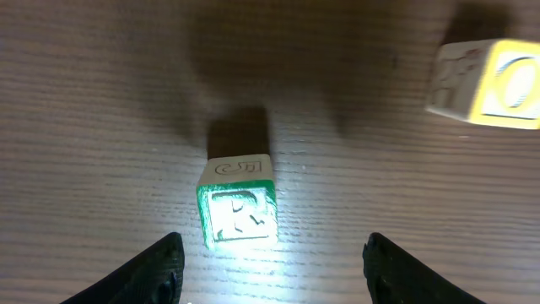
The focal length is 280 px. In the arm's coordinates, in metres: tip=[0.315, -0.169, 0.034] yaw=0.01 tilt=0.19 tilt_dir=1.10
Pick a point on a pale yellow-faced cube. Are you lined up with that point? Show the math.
Pale yellow-faced cube: pixel (484, 88)
Spot straight below the gripper: (266, 227)
Gap right in the picture ≈ 0.078 m
Gap up in the picture ≈ 0.055 m
Picture right, in the arm's axes = (cos(yaw), sin(yaw)) = (cos(0.01), sin(0.01)) = (1.000, 0.010)
Picture up, in the arm's axes = (-sin(yaw), cos(yaw)) = (-0.010, 1.000)
Move = gap right × picture right + gap up × picture up = 0.078 × (1.000, 0.010) + 0.055 × (-0.010, 1.000) = (0.077, 0.056) m
Goal = tip + move = (0.315, -0.169) + (0.077, 0.056) = (0.392, -0.113) m
Length of the move = √(0.077² + 0.056²) = 0.095 m
Lined up (within 0.02 m)? 0.095 ≥ 0.02, so no
